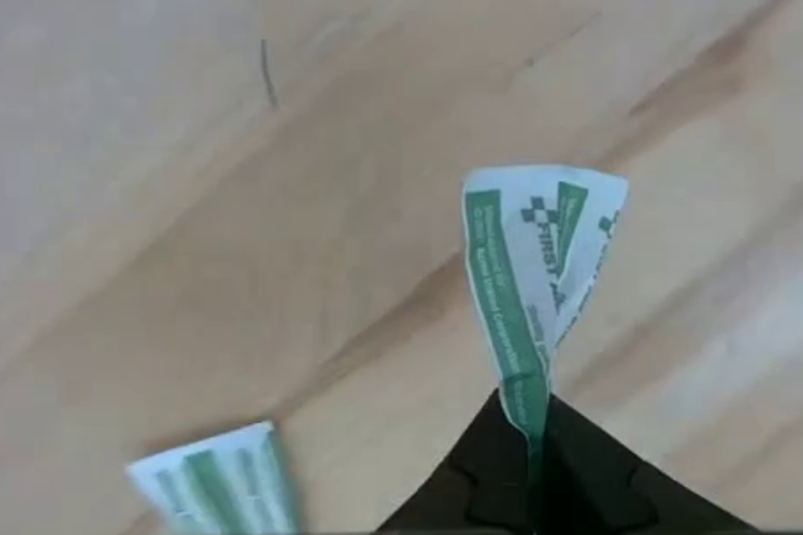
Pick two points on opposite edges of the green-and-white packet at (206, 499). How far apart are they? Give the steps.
True size ≈ 3.3 cm
Opposite edges: (161, 513), (287, 475)
Size in the image = √((287 − 161)² + (513 − 475)²) = 132 px
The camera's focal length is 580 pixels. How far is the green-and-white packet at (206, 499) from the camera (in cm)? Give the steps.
Distance from the camera = focal length × true size ÷ size in the image = 580 × 3.3 ÷ 132 = 14.5 cm
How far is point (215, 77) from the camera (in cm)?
11.3
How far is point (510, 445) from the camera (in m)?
0.080
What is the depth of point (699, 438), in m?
0.175
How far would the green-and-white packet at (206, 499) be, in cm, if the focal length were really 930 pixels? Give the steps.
Distance from the camera = focal length × true size ÷ size in the image = 930 × 3.3 ÷ 132 = 23.2 cm
